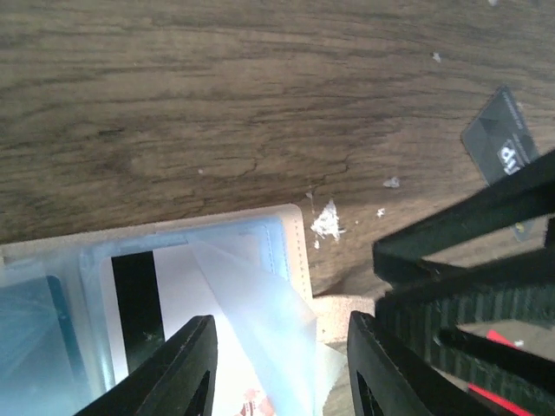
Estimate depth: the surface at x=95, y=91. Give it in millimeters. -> 113 mm
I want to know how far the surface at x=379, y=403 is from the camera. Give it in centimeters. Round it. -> 7 cm
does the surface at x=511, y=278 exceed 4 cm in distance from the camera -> yes
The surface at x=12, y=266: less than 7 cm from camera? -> no
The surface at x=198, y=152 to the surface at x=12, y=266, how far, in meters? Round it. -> 0.07 m
